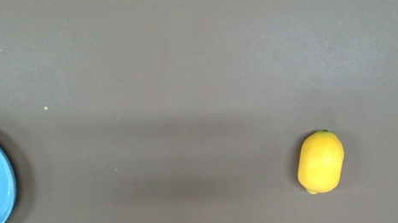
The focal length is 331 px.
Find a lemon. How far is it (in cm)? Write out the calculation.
Location: (321, 161)
Endpoints: (318, 193), (323, 131)
Apparent span = √((323 − 318)² + (193 − 131)²) = 62 px
Physical span ≈ 8.7 cm
Distance from the camera = focal length × physical span ÷ apparent span = 331 × 8.7 ÷ 62 = 46.4 cm
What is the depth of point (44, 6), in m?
0.480
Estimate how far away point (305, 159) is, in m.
0.448
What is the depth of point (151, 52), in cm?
47.9
